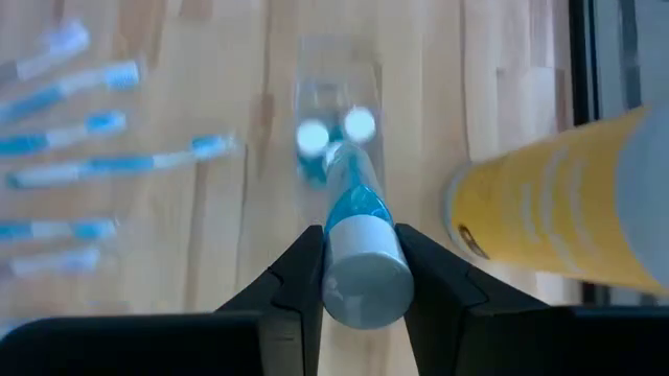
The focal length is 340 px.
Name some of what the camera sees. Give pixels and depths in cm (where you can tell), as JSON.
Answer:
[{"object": "clear holder", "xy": [337, 99]}, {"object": "small blue bottle", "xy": [353, 242], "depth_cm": 8.3}]

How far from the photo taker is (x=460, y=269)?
7.5 cm

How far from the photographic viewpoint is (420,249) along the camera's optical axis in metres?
0.086

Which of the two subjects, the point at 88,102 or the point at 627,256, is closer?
the point at 627,256

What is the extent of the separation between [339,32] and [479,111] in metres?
0.172

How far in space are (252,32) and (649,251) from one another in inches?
13.48

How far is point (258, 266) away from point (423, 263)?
0.836 ft

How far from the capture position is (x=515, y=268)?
0.352 meters

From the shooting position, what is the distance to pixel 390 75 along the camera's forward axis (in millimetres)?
355

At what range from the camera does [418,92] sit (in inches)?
14.10

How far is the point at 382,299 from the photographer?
81mm

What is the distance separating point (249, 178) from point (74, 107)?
165mm

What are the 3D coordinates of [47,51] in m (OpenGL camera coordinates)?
(-0.256, 0.119, -0.301)

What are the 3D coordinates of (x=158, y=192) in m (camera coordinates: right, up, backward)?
(-0.157, -0.007, -0.304)

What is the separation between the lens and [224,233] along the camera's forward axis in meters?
0.309

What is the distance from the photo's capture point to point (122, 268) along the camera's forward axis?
11.48 inches

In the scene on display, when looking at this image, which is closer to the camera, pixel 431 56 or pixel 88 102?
pixel 88 102

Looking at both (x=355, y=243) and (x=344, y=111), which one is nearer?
(x=355, y=243)
